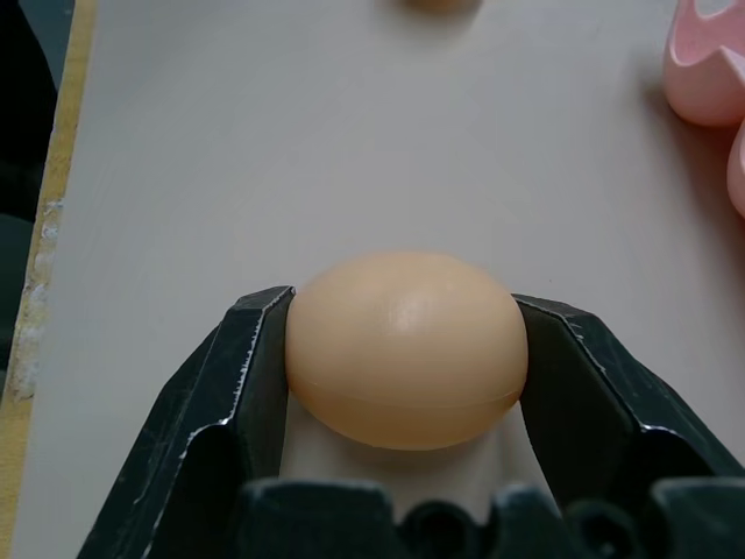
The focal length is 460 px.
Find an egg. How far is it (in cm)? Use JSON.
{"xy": [408, 342], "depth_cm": 7.6}
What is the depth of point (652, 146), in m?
0.141
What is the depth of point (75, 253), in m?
0.106
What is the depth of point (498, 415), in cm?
8.3
